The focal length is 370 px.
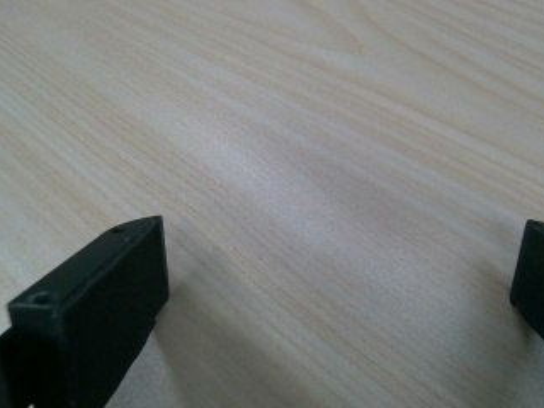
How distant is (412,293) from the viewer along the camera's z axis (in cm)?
9.8

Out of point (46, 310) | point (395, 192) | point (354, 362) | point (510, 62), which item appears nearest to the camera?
point (46, 310)

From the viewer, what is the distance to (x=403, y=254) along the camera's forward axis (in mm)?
103

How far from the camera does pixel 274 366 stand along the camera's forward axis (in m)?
0.09

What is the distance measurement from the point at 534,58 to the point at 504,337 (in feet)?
0.35

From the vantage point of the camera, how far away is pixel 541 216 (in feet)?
0.34

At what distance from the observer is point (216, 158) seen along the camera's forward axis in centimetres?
12.2

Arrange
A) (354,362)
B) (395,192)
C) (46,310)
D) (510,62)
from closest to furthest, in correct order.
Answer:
(46,310) < (354,362) < (395,192) < (510,62)

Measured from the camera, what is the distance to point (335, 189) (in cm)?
11.4

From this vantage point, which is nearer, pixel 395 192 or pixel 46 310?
pixel 46 310

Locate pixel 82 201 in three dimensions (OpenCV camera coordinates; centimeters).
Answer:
(-5.8, -0.1, 11.8)

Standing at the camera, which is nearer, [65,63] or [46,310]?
[46,310]

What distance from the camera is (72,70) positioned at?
14.4 centimetres

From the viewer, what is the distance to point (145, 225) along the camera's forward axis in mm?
80

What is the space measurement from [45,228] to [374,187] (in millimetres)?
100

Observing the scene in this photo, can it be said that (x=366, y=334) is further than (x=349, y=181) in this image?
No

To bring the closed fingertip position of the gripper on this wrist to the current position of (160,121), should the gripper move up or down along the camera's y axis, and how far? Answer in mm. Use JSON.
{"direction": "up", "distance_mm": 35}

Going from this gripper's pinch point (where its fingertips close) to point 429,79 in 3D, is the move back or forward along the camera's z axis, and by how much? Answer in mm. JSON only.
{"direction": "forward", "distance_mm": 20}

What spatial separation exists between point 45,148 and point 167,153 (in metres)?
0.04

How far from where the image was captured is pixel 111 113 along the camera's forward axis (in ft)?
0.44

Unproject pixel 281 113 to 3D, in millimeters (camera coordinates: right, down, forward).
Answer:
(3, -32, 128)

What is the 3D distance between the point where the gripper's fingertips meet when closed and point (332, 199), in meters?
0.008

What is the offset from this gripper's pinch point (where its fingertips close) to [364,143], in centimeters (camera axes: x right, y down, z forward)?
(1.3, -2.6, 0.9)

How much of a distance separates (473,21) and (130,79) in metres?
0.14

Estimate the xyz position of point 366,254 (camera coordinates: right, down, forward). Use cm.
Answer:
(2.7, 1.4, 10.4)

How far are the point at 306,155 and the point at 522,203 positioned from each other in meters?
0.07
